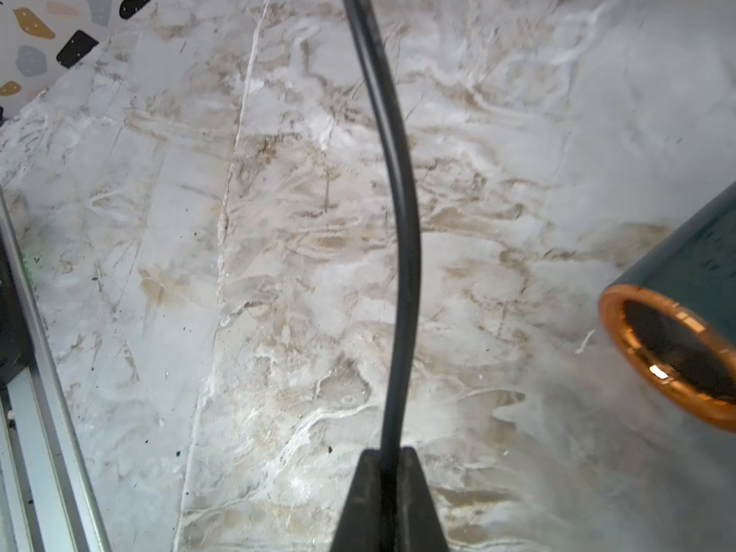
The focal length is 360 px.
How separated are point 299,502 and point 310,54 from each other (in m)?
0.36

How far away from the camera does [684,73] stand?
0.791 feet

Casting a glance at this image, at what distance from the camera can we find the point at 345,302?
0.856ft

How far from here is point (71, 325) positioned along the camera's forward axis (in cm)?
32.9

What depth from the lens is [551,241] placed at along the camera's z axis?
23.2 cm

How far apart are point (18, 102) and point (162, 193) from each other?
1.264 ft

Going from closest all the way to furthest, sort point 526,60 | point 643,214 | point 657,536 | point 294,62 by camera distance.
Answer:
point 657,536, point 643,214, point 526,60, point 294,62

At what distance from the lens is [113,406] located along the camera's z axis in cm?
29.0

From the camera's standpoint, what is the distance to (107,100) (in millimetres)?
425

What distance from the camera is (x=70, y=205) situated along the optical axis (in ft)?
1.25

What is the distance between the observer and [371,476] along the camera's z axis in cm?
8.3

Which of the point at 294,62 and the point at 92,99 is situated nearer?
the point at 294,62

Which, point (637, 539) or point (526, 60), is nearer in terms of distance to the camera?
point (637, 539)

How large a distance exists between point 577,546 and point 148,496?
26.4cm

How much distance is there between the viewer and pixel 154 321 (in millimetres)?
304

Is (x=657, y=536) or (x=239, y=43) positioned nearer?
(x=657, y=536)

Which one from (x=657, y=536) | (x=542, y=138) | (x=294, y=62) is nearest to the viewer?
(x=657, y=536)

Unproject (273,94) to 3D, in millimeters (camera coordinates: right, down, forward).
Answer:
(-91, -164, 350)

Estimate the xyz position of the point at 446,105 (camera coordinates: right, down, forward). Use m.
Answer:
(0.066, -0.132, 0.290)

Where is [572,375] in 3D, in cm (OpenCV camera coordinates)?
(11.9, 5.3, 20.5)

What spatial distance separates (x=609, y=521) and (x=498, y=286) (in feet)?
0.42

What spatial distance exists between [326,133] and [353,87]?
0.05 metres

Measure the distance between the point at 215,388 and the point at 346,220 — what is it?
148 millimetres
